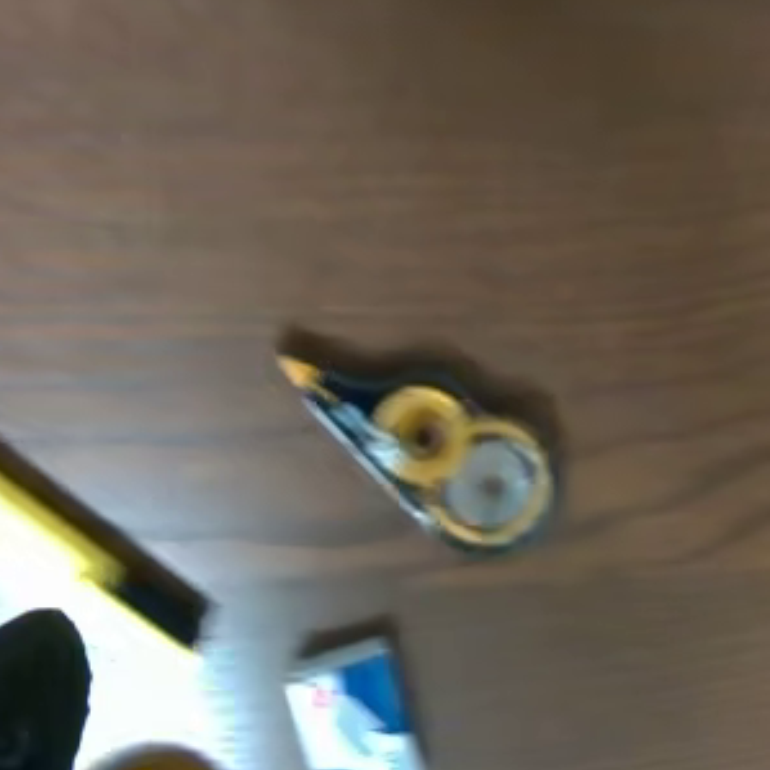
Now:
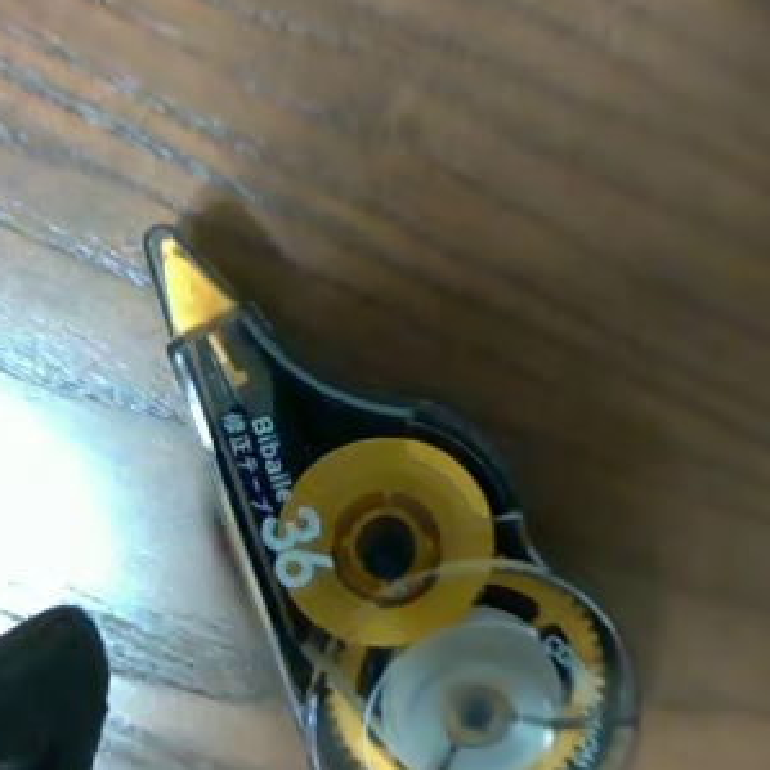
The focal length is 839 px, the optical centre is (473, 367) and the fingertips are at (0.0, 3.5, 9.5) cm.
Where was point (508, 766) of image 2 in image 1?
[515, 505]
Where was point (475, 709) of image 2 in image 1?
[492, 487]
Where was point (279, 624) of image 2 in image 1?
[395, 484]
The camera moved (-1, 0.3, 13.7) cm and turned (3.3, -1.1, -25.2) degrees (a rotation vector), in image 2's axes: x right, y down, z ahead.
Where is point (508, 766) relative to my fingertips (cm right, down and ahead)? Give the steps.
In image 1: (515, 505)
Lens distortion: small
Without the rotation = (515, 505) rotated by (-3.3, 1.1, 25.2) degrees = (457, 562)
Parallax in y = 562 - 766 = -204 px
Pixels from centre = 562 - 367 = 195 px
Depth = (focal length * move down - pixels from centre * move ahead) / parallax = (839 * 0.3 - 195 * 13.7) / (-204) = (251.7 - 2671.5) / (-204) = -2419.8 / (-204) = 11.9 cm
Right of the camera = (x - centre x) * depth / focal length = (508 - 473) * 11.9 / 839 = 0.5 cm
Down from the camera = (y - centre y) * depth / focal length = (766 - 367) * 11.9 / 839 = 5.7 cm
Offset = (right, down, depth) - fingertips = (0.5, 5.7, 11.9) - (0.0, 3.5, 9.5) = (0.5, 2.2, 2.4) cm
If I closed now, would that point be between the fingertips? no
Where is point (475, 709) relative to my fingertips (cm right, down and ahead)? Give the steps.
In image 1: (492, 487)
Lens distortion: small
Without the rotation = (492, 487) rotated by (-3.3, 1.1, 25.2) degrees = (444, 535)
Parallax in y = 535 - 709 = -174 px
Pixels from centre = 535 - 367 = 168 px
Depth = (focal length * move down - pixels from centre * move ahead) / parallax = (839 * 0.3 - 168 * 13.7) / (-174) = (251.7 - 2301.6) / (-174) = -2049.9 / (-174) = 11.8 cm
Right of the camera = (x - centre x) * depth / focal length = (475 - 473) * 11.8 / 839 = 0.0 cm
Down from the camera = (y - centre y) * depth / focal length = (709 - 367) * 11.8 / 839 = 4.8 cm
Offset = (right, down, depth) - fingertips = (0.0, 4.8, 11.8) - (0.0, 3.5, 9.5) = (0.0, 1.3, 2.3) cm
If I closed now, would that point be between the fingertips? no
